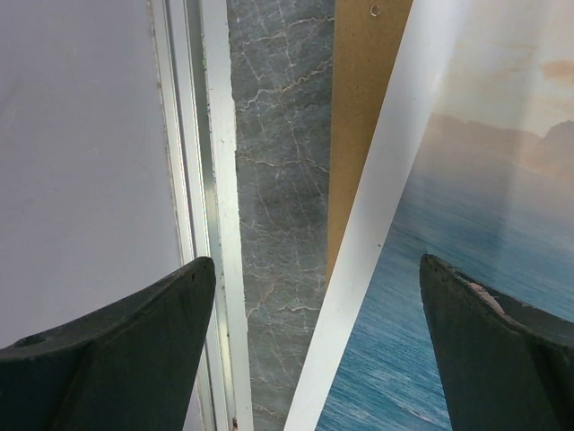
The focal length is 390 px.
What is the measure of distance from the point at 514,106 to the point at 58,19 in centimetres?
19.6

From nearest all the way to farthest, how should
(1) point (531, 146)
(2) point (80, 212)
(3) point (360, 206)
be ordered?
(1) point (531, 146)
(3) point (360, 206)
(2) point (80, 212)

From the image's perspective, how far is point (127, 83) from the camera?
22.3 cm

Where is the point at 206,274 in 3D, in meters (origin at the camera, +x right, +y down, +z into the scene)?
(-0.028, 0.021, 0.141)

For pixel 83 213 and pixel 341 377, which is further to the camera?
pixel 83 213

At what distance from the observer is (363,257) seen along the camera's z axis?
0.16m

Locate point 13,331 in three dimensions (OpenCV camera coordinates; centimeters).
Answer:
(-12.7, 5.4, 19.2)

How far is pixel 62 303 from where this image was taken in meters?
0.21

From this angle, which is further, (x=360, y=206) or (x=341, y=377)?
(x=341, y=377)

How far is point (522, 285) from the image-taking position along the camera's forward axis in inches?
5.27

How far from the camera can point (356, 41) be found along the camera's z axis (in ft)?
0.44

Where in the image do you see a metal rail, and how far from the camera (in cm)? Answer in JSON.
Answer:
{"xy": [205, 135], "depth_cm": 19.3}

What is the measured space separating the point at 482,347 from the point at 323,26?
11.6 centimetres

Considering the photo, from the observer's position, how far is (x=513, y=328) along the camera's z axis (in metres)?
0.08

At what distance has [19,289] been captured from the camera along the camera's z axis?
0.627 feet

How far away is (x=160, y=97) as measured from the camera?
24.5 centimetres

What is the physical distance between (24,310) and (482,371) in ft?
0.66

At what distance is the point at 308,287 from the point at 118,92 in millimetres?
147
